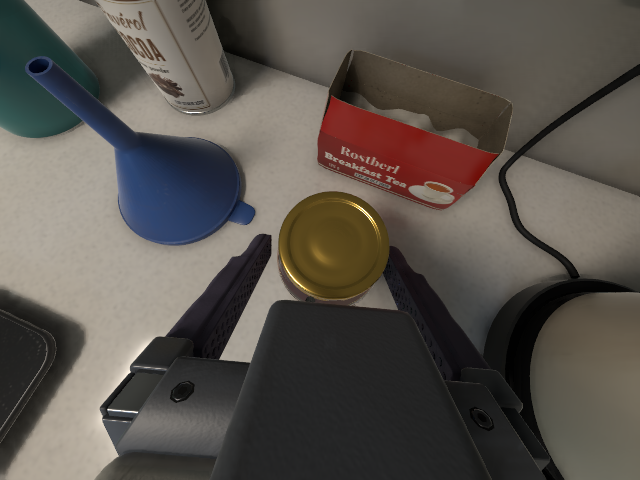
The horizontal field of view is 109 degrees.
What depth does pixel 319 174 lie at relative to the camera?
238 millimetres

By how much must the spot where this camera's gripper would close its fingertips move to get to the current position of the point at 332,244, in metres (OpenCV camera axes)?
(0.001, -0.005, -0.052)

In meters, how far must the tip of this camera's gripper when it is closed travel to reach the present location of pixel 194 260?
0.128

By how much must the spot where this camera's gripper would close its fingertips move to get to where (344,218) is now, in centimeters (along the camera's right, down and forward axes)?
(0.8, -1.9, -4.7)

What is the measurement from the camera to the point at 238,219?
0.219 metres

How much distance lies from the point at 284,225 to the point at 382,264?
0.053 metres

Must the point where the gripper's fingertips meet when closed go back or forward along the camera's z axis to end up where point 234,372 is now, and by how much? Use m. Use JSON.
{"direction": "back", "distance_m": 0.112}

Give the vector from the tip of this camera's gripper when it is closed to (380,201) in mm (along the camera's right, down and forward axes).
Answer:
(57, -47, 63)

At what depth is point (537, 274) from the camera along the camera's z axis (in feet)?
0.712

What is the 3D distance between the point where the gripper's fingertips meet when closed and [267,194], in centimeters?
10.0

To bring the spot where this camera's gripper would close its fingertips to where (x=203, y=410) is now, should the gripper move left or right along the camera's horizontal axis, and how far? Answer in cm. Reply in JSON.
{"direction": "left", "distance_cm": 2.9}

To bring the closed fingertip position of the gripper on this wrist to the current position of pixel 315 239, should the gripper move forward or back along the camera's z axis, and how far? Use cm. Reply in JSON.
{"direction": "back", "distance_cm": 5.1}

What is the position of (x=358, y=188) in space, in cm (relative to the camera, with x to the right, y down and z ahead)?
(4.0, -5.3, 23.5)

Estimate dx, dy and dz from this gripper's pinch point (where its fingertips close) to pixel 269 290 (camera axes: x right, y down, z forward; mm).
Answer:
(-50, 38, 37)

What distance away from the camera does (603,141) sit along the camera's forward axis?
0.210 metres

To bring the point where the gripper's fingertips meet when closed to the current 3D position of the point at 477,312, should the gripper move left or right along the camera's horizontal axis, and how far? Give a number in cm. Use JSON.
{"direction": "right", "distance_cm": 13.8}

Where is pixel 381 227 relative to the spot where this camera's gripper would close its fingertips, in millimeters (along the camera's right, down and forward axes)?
(27, -14, -50)

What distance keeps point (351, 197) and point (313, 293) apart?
0.054m

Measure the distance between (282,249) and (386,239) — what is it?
0.053m

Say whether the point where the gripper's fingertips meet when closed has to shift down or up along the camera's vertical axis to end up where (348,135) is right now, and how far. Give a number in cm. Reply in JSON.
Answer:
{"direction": "up", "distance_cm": 9.2}
